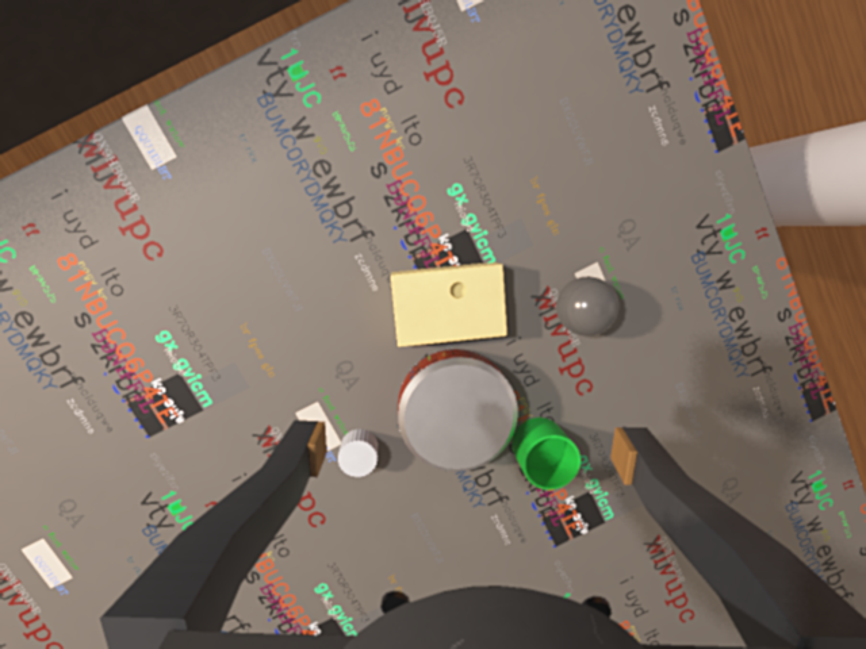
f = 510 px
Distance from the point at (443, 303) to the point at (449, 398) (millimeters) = 66
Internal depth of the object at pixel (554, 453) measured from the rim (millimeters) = 28
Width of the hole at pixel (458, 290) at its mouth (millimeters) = 12
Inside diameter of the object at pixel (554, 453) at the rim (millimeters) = 39
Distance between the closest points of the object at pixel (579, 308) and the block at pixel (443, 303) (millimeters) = 38
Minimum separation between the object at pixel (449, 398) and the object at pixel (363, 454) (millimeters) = 23
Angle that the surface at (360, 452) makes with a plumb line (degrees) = 90
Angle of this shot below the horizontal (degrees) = 79
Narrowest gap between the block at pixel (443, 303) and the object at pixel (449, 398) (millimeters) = 11
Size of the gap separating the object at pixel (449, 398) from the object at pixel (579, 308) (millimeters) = 56
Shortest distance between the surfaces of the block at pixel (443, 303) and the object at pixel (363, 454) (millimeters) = 75
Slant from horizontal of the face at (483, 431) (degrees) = 0
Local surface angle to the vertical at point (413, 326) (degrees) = 90
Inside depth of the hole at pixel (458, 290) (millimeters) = 7
